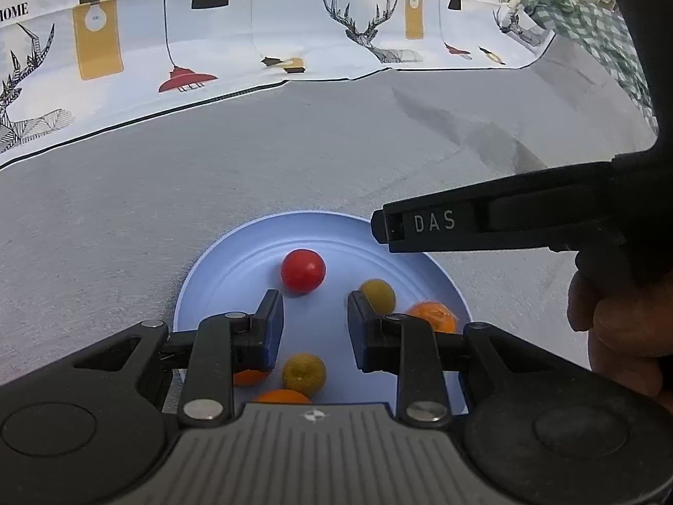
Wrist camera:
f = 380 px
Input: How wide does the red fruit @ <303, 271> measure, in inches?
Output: 1.3 in
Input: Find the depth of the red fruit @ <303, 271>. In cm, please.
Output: 26.0 cm
